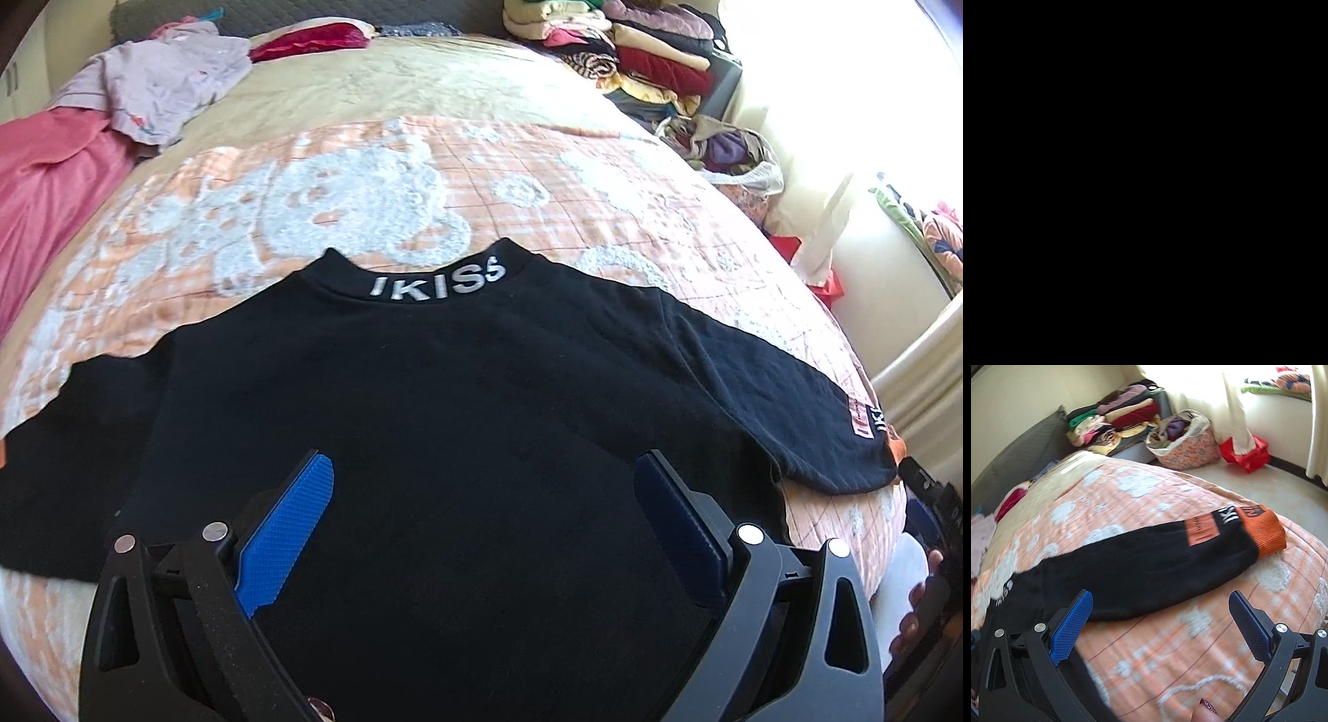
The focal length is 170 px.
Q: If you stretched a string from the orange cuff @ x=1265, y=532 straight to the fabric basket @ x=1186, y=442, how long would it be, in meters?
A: I'd say 1.211 m.
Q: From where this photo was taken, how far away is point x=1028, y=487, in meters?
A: It's roughly 1.225 m from the lens.
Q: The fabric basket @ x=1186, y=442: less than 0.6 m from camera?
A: no
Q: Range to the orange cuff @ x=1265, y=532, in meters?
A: Looks like 0.162 m.
